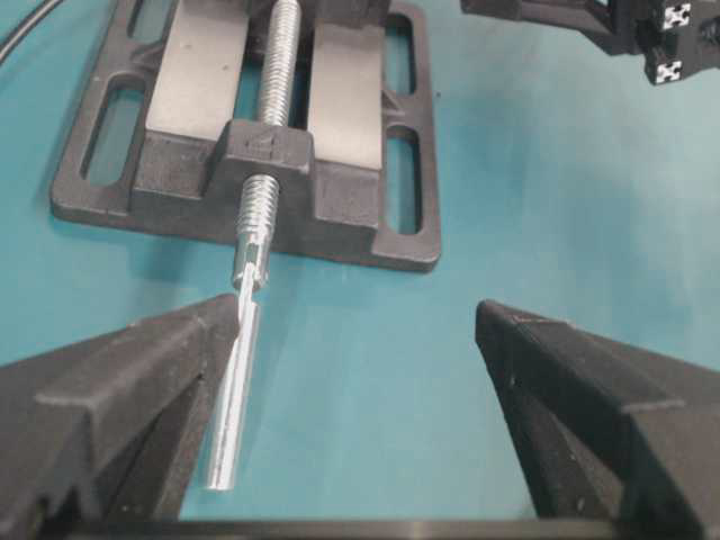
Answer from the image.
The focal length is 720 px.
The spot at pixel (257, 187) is 4.3 cm above the work surface.
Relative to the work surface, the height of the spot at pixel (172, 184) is 2.5 cm.
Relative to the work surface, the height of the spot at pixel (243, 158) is 4.9 cm.
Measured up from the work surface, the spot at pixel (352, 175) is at 2.6 cm.
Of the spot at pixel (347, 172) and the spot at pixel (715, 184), the spot at pixel (347, 172) is higher.
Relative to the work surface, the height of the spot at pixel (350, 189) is 2.6 cm.
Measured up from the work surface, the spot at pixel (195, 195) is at 2.5 cm.
